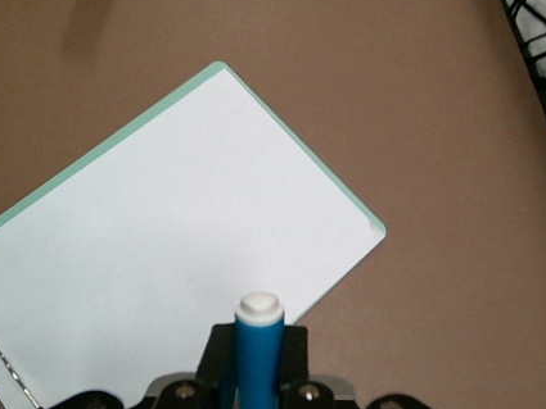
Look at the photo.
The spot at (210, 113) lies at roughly 444 millimetres from the camera.
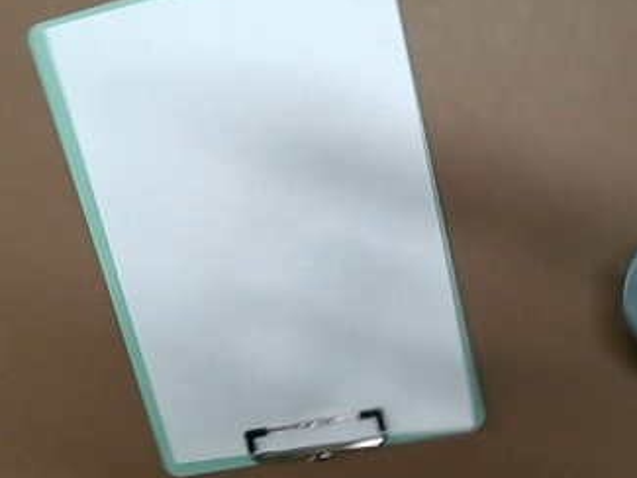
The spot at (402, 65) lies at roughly 446 millimetres from the camera.
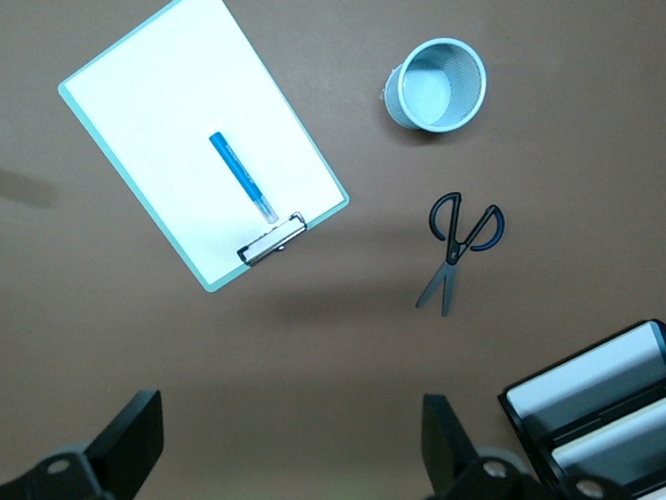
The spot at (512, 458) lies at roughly 648 millimetres from the camera.
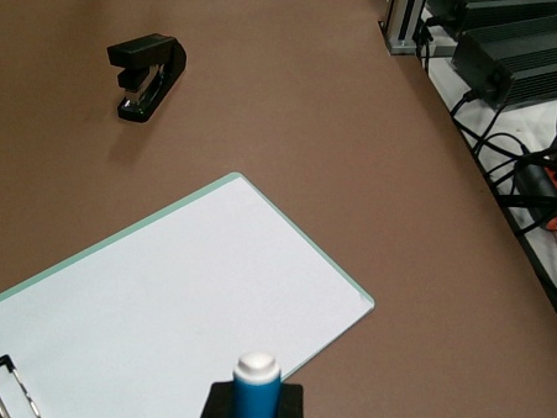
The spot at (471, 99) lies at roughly 648 millimetres from the camera.
